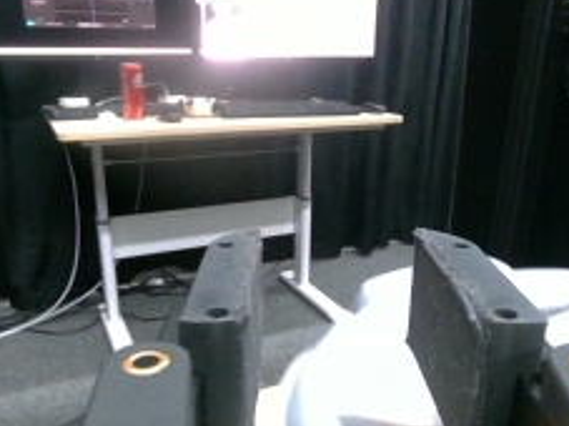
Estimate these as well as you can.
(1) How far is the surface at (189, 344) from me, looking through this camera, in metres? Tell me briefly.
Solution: That's 0.07m.
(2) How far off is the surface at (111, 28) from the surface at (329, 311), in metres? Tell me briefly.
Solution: 1.16m
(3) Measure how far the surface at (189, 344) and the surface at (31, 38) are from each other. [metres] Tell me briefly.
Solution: ~1.68m
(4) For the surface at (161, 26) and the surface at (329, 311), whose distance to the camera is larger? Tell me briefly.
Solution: It would be the surface at (329, 311).
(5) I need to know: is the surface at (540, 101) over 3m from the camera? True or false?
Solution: false
